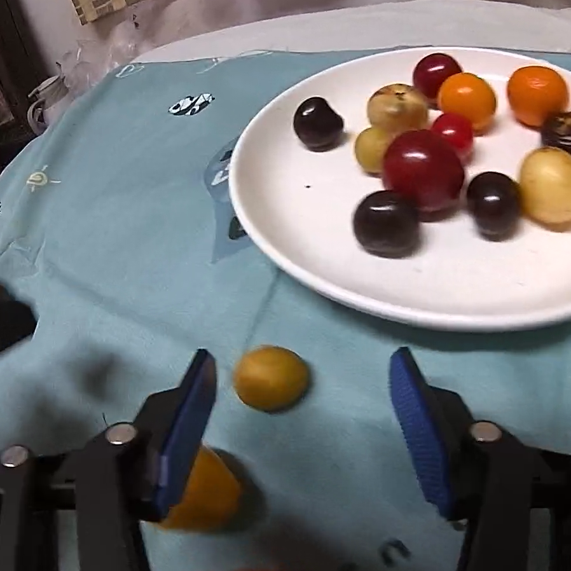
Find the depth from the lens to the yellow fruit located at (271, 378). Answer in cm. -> Approximately 14.3 cm.
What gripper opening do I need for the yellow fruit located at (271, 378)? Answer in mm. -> roughly 30 mm
